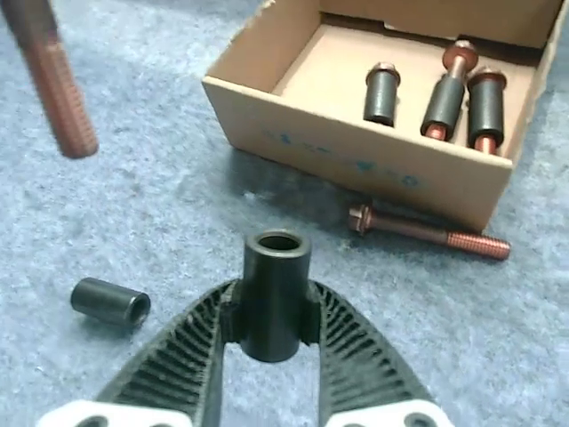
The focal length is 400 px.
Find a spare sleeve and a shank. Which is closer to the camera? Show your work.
Spare sleeve: pixel (111, 302), depth ≈ 19.1 cm
Shank: pixel (58, 89), depth ≈ 9.1 cm
Depths: 9.1 < 19.1
Answer: shank
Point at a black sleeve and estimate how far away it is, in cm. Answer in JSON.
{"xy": [277, 268], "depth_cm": 10.3}
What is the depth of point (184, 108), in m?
0.277
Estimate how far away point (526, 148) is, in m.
0.216
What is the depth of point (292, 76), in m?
0.273
